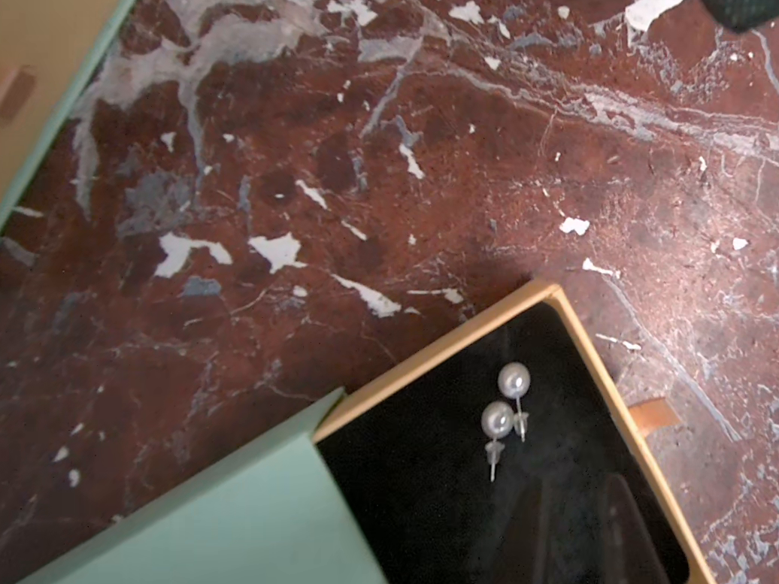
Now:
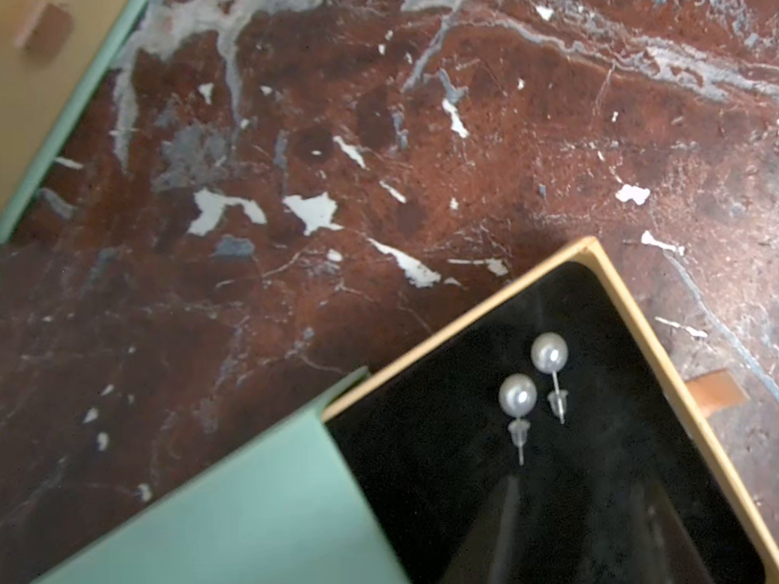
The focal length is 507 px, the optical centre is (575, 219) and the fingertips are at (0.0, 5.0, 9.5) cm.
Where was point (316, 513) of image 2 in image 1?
[303, 522]
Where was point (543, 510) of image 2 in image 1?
[505, 517]
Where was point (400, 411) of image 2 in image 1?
[377, 433]
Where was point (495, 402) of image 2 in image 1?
[473, 426]
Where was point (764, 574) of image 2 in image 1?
[687, 561]
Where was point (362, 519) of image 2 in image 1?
[346, 527]
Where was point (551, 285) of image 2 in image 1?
[518, 322]
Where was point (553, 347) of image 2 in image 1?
[517, 375]
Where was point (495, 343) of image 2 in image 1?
[464, 371]
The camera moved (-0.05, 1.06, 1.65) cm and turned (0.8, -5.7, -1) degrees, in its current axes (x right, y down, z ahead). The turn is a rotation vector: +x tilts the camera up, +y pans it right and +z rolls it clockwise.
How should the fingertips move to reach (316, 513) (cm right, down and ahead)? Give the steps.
Same point in image 1: (303, 522)
Lens distortion: small
Without the rotation = (303, 522) rotated by (-0.8, 5.7, 1) degrees = (358, 513)
Parallax in x = 358 - 316 = 42 px
Pixels from centre = 358 - 575 = -217 px
Depth = (focal length × move right - pixels from centre × move ahead) / parallax = (507 × (-0.05) - (-217) × 1.65) / 42 = (-25.35 - (-358.05)) / 42 = 332.7 / 42 = 7.9 cm
Right of the camera ≈ -4.1 cm
Down from the camera ≈ 4.3 cm
Offset = (right, down, depth) - fingertips = (-4.1, 4.3, 7.9) - (0.0, 5.0, 9.5) = (-4.1, -0.7, -1.6) cm
If I closed now, would that point be between the fingertips? maybe
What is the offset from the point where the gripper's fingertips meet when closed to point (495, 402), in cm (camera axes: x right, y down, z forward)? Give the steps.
Same point in image 1: (473, 426)
Lens distortion: small, but non-square pixels can throw off triangulation
Depth by eye ≈ 10.8 cm
Right of the camera ≈ -1.7 cm
Down from the camera ≈ 3.7 cm
Offset = (right, down, depth) - fingertips = (-1.7, 3.7, 10.8) - (0.0, 5.0, 9.5) = (-1.7, -1.3, 1.3) cm
If I closed now, would that point be between the fingertips? no
